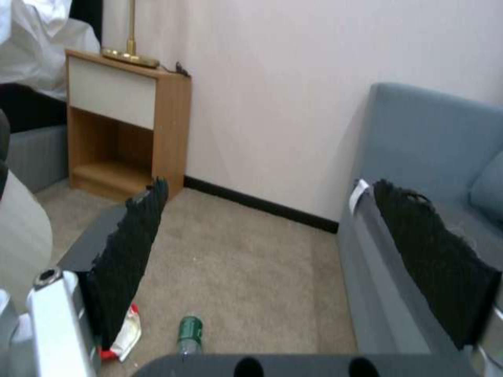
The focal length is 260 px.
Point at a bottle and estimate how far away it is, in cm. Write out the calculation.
Location: (189, 332)
Edges: (177, 334), (201, 335)
Apparent size = √((201 - 177)² + (335 - 334)²) = 24 px
Real size ≈ 5.4 cm
Depth = focal length × real size / apparent size = 260 × 5.4 / 24 = 58.5 cm
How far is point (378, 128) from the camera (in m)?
1.01
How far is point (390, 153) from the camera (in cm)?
100.2
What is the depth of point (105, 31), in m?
1.27
